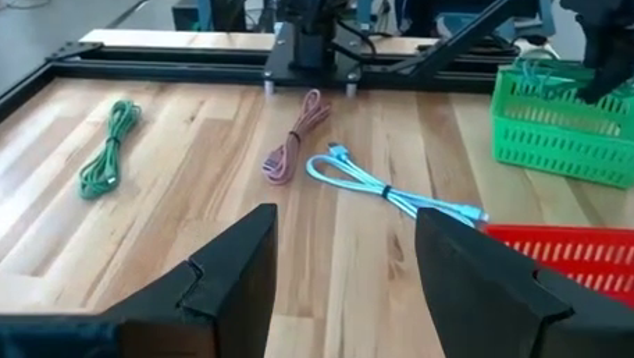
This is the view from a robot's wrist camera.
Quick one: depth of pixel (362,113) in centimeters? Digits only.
55.3

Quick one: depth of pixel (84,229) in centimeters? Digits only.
39.4

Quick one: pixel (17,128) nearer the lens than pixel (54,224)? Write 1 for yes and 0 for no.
0

